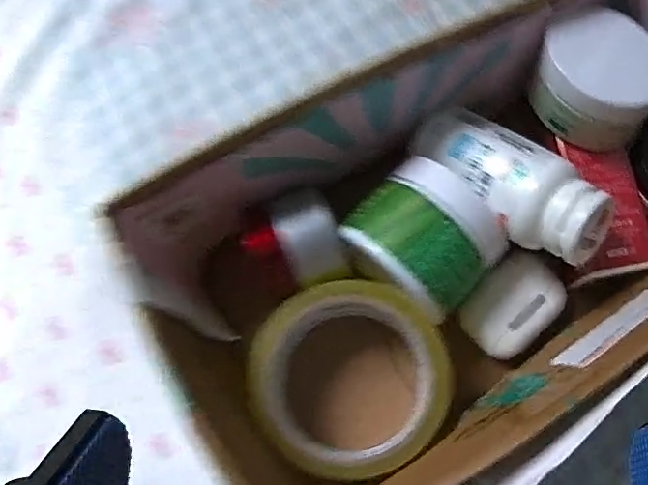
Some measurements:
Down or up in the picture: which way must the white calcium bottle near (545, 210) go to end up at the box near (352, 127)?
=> up
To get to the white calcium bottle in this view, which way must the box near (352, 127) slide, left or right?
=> right
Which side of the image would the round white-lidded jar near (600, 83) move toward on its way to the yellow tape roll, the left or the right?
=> left
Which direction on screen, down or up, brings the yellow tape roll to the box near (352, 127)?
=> up
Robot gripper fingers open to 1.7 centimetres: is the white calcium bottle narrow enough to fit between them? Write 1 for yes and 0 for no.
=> 0
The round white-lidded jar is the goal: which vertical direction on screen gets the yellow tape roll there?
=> up
